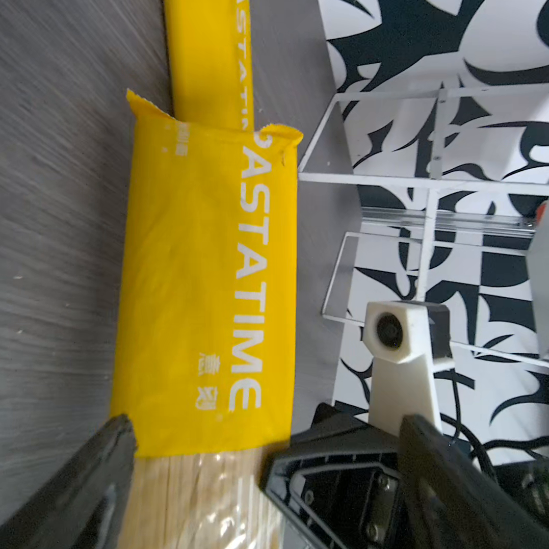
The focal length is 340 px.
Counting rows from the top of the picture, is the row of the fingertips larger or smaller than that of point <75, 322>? The row number is larger for the fingertips.
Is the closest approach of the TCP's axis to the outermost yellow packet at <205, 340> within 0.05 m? Yes
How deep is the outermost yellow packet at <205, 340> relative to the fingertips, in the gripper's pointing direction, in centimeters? About 4.8 cm along the axis.
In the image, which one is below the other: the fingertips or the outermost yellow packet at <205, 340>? In the image, the fingertips are below the outermost yellow packet at <205, 340>.
